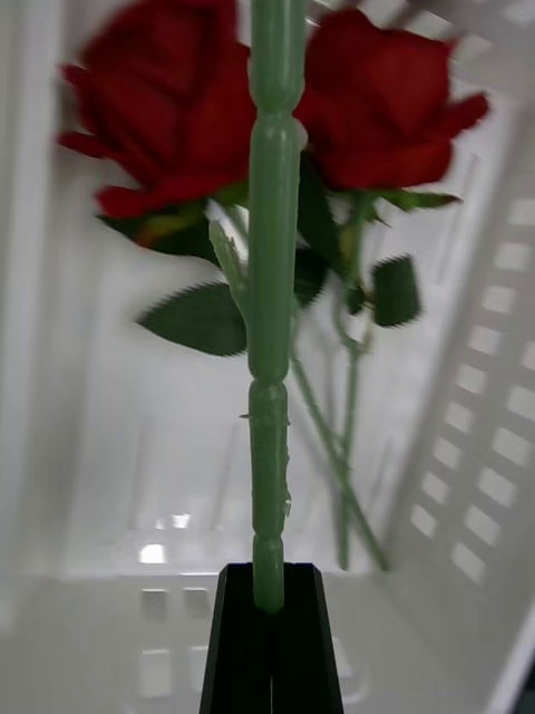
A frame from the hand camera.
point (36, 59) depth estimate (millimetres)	160
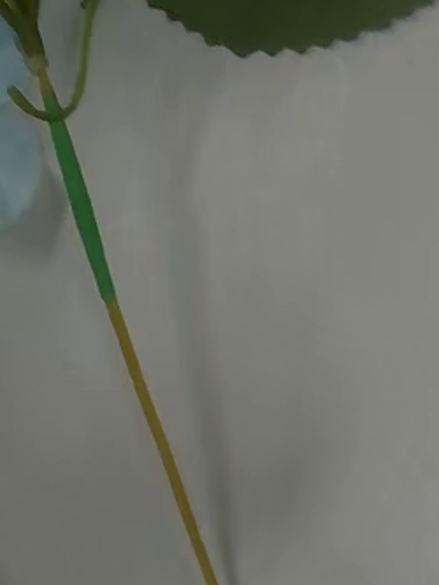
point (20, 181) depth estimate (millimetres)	190
